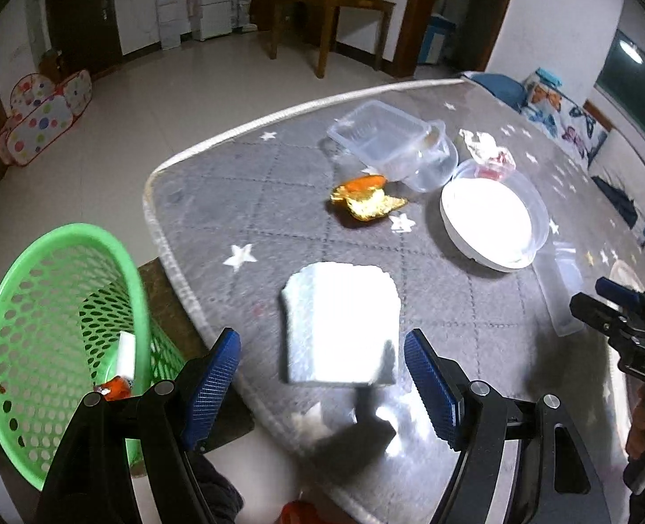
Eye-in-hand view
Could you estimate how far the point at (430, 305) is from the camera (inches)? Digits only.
6.7
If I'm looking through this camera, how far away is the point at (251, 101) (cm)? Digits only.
160.2
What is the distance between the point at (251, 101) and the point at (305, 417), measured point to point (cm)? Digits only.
194.9
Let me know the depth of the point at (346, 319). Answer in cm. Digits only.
13.2
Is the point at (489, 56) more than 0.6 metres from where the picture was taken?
Yes
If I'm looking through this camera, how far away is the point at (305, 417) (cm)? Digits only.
12.7
